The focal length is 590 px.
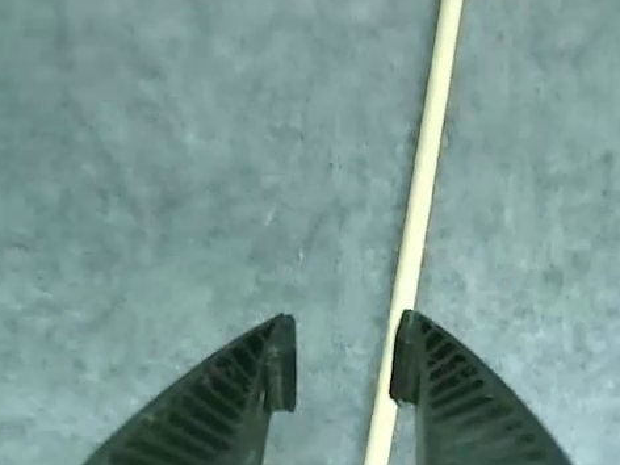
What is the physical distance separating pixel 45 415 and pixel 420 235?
0.104 m

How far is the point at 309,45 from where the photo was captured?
168 millimetres

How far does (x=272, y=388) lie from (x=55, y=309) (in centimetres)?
6.9

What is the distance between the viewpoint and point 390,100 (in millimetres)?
166

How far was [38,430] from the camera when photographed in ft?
0.489

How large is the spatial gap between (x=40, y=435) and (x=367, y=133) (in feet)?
0.370

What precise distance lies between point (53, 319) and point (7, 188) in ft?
0.121

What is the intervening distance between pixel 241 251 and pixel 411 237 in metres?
0.045

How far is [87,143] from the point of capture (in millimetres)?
162

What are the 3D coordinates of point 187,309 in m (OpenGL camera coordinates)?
(-0.031, -0.020, -0.155)

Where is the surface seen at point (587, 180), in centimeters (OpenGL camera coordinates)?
(7.8, 1.5, -16.3)

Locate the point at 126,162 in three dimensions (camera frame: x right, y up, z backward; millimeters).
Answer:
(-49, 19, -161)

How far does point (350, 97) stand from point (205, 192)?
48mm

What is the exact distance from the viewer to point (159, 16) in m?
0.169

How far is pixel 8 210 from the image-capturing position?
0.520ft

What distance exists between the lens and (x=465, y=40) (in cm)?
16.9

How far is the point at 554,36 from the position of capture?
0.558 ft

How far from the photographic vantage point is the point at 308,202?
0.160 metres
